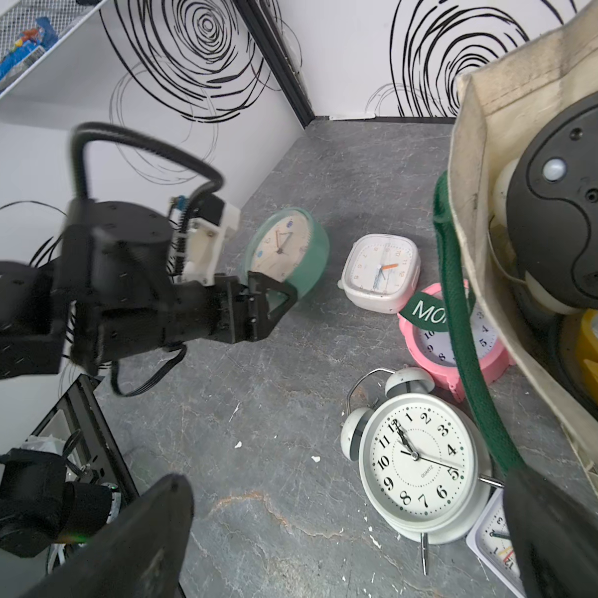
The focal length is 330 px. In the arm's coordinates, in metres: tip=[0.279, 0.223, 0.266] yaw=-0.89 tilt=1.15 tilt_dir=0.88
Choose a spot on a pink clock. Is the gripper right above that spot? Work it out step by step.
Pink clock: at (428, 345)
Going straight down, the gripper lands at: (468, 540)
Offset right in the picture ≈ -0.009 m
Offset up in the picture ≈ 0.160 m
Picture right, in the arm's axes = (cos(yaw), sin(yaw)) = (cos(-0.89), sin(-0.89)) = (0.629, -0.777)
Picture up, in the arm's axes = (-sin(yaw), cos(yaw)) = (0.777, 0.629)
Move = offset right × picture right + offset up × picture up = -0.009 × (0.629, -0.777) + 0.160 × (0.777, 0.629) = (0.119, 0.108) m
Target = tip + move = (0.279, 0.223) + (0.119, 0.108) = (0.398, 0.331) m
Distance to move = √(0.119² + 0.108²) = 0.161 m
Lined up (within 0.02 m)? 0.161 ≥ 0.02, so no
